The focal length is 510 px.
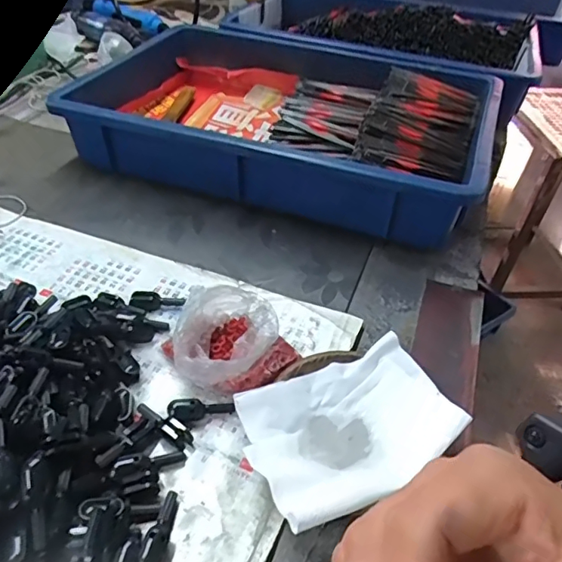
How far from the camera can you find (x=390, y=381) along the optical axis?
1.115 feet

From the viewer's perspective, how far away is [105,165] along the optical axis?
1.804ft

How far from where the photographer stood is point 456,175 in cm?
49.3

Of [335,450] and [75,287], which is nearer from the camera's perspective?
[335,450]

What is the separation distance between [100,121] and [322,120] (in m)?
0.247

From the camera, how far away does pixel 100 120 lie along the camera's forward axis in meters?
0.502

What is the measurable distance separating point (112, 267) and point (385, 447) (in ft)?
0.903

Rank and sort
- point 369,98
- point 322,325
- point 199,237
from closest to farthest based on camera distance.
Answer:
point 322,325
point 199,237
point 369,98

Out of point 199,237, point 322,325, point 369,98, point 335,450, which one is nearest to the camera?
point 335,450

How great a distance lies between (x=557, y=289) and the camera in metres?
1.340

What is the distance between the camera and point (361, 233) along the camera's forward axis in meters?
0.481

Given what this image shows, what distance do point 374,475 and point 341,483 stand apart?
0.82 inches

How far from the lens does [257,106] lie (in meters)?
0.692

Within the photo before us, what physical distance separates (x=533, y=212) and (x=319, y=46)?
74.0 centimetres

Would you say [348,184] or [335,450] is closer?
[335,450]

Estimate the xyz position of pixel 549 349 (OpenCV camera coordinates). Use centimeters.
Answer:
(65.4, 16.6, 124.1)

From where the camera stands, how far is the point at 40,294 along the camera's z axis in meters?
0.420

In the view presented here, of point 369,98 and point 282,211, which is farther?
point 369,98

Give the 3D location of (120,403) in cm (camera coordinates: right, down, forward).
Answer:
(-10.4, 8.0, 33.1)

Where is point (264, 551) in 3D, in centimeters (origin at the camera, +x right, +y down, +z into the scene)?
(-0.9, 14.6, 27.4)

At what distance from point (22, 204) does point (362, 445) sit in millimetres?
408

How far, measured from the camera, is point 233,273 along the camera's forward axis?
443 mm

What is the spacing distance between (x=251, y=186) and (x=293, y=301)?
138mm
